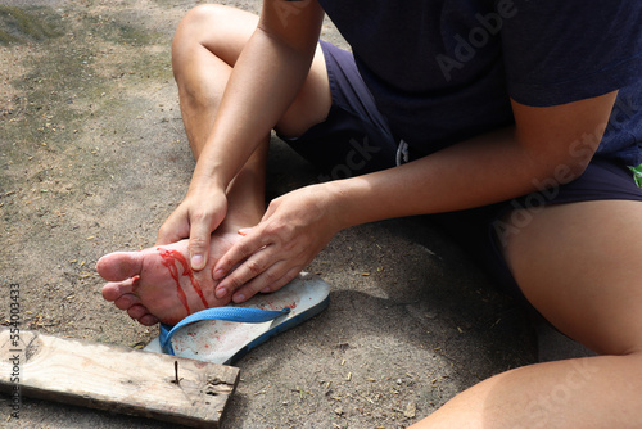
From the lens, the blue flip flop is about 1094 millimetres away.
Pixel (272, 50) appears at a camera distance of 1195 millimetres.
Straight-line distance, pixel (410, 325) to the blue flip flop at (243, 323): 208 millimetres.
